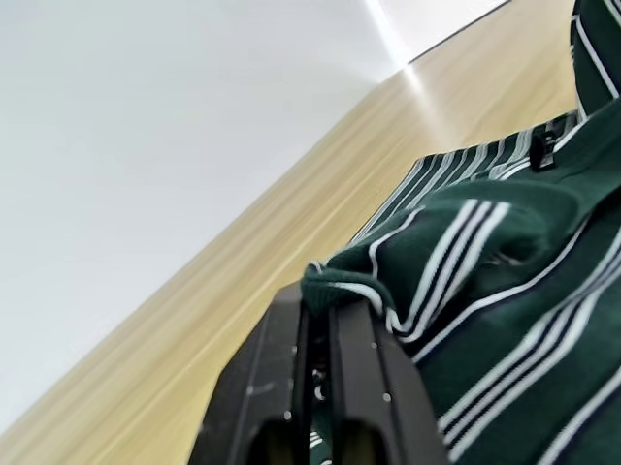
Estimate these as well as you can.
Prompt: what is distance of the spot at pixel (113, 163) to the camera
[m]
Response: 0.496 m, roughly.

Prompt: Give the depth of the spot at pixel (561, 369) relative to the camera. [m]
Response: 0.113 m from the camera.

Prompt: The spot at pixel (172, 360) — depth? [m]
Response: Approximately 0.341 m.

